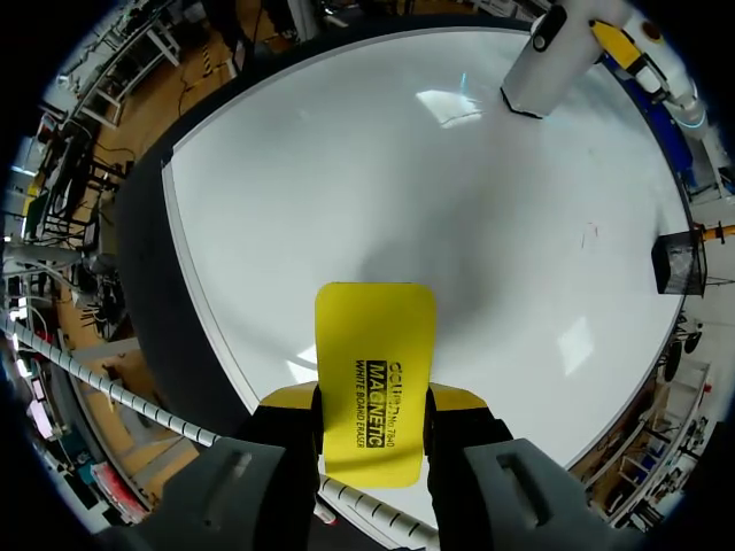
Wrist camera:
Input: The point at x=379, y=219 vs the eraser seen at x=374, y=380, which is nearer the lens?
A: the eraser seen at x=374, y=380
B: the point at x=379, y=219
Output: A
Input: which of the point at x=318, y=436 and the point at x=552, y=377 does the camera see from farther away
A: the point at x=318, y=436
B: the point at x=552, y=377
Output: B
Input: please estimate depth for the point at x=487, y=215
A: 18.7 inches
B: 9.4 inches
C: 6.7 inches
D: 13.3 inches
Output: C
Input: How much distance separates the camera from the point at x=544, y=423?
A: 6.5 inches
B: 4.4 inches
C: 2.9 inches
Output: A
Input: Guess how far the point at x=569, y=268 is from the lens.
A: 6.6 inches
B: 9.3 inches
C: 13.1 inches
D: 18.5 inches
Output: A
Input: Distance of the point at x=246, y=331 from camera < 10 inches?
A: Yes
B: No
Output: A
